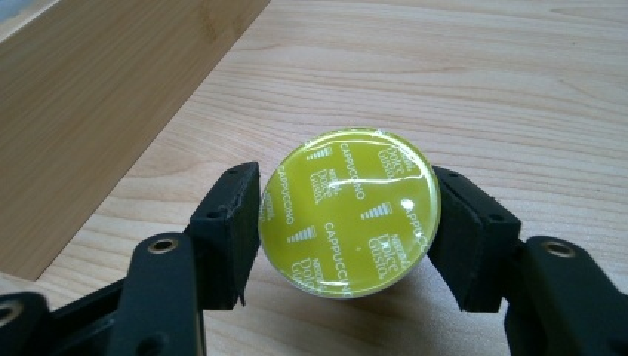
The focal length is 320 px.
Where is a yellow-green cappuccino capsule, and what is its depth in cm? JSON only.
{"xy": [350, 209], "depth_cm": 7.8}
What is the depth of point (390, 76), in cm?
17.9
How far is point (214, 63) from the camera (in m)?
0.206
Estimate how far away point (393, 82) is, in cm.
17.6
